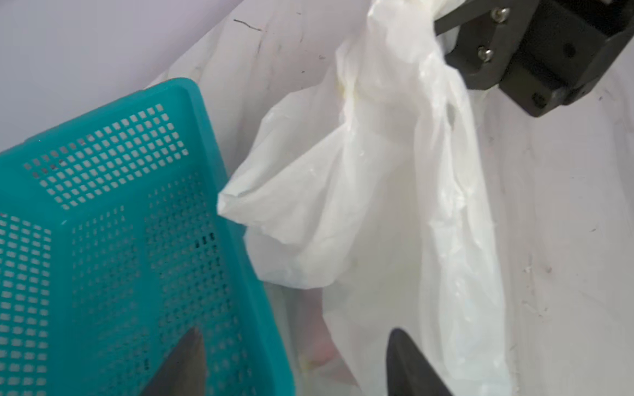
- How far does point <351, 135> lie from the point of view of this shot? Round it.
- 5 inches.
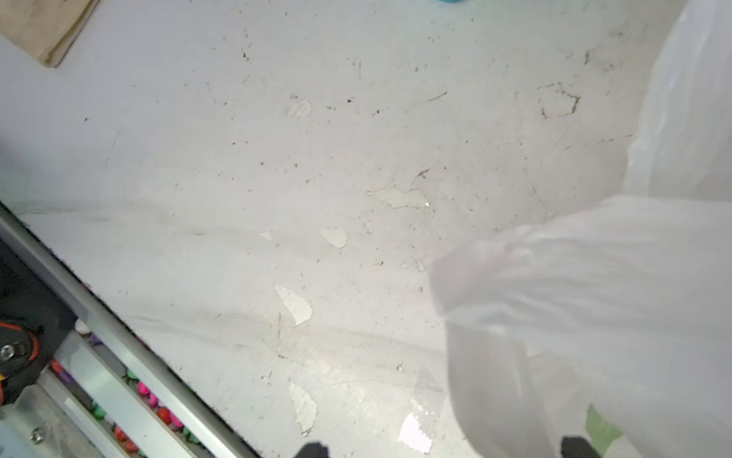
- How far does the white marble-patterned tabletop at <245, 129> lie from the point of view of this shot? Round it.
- 12 inches.
